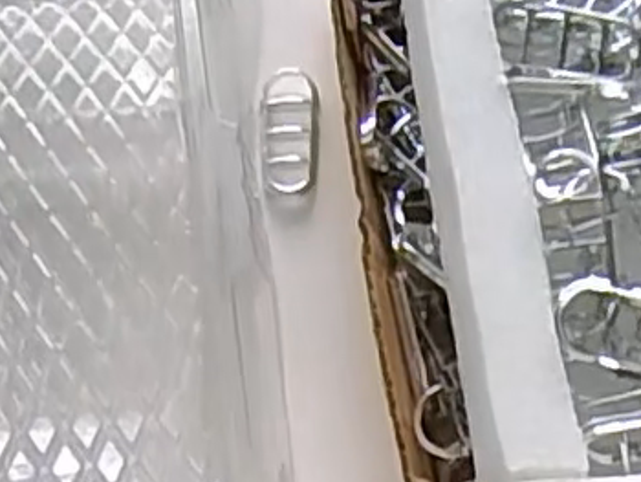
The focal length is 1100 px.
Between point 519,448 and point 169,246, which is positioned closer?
point 519,448

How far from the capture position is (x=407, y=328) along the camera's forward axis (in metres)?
0.35

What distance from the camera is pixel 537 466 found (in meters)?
0.28

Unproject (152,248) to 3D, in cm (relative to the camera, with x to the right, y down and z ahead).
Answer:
(-5.0, 0.2, 32.7)

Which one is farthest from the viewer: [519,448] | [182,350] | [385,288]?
[385,288]

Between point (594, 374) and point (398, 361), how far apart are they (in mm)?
64

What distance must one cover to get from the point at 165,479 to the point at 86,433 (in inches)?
0.99

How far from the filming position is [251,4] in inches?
16.91

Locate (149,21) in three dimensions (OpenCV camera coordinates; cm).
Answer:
(-5.5, -7.1, 35.8)

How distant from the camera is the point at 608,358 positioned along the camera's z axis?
0.30 metres

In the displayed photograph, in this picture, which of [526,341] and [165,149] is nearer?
[526,341]

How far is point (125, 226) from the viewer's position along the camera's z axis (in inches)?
12.95

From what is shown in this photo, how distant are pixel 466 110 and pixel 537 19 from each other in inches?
1.75

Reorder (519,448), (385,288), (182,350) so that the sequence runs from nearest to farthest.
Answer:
(519,448) → (182,350) → (385,288)

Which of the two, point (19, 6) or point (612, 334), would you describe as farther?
point (19, 6)

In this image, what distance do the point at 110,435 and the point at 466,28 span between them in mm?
157

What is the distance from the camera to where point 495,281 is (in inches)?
11.71

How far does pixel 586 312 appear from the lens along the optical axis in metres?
0.30

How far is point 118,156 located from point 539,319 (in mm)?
136

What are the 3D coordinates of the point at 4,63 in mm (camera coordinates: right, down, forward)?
(-100, -56, 352)

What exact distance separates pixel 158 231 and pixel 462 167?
92 mm

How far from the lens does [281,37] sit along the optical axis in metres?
0.43

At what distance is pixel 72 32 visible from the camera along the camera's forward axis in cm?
36.0
